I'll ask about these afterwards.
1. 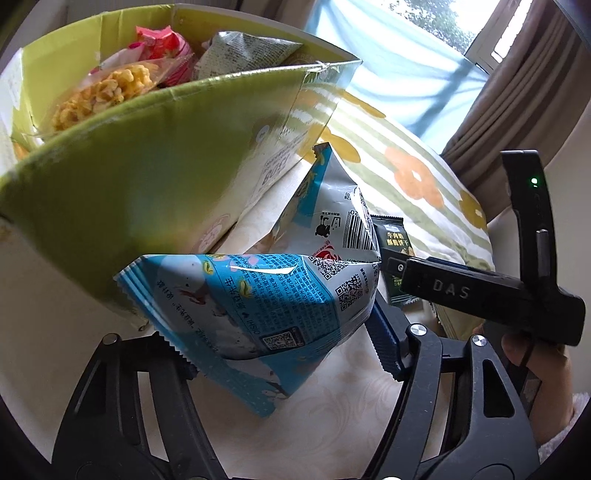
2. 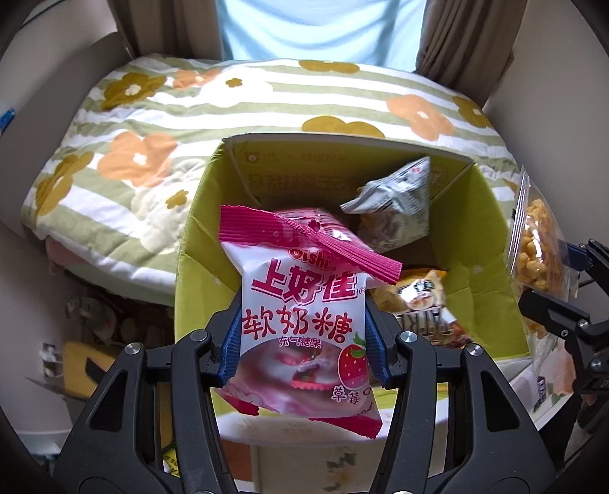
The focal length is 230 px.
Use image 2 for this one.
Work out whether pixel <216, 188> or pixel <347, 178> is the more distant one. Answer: Pixel <347, 178>
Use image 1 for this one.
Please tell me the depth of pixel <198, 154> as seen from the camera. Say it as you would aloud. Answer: Sixty-one millimetres
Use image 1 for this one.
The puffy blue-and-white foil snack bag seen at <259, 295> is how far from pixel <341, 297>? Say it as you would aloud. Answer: Twenty-six millimetres
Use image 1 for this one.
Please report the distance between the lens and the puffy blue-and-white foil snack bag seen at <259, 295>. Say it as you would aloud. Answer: Sixty-two millimetres
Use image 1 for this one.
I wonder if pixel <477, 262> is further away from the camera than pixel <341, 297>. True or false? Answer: True
